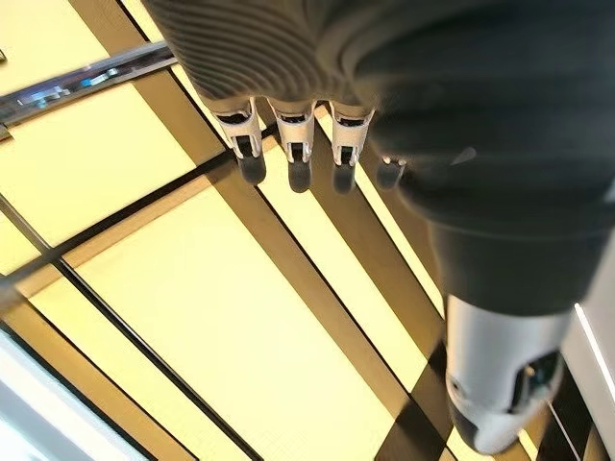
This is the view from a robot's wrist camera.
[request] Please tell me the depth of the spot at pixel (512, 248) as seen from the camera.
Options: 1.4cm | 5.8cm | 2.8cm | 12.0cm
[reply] 5.8cm
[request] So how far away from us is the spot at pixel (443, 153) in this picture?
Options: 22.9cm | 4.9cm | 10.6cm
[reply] 4.9cm
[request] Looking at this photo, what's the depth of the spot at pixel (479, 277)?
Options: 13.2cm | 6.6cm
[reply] 6.6cm
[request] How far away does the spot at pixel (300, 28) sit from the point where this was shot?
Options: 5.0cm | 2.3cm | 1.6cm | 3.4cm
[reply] 5.0cm
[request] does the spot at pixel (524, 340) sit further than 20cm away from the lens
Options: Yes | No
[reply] No
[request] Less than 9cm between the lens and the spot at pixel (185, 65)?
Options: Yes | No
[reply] Yes
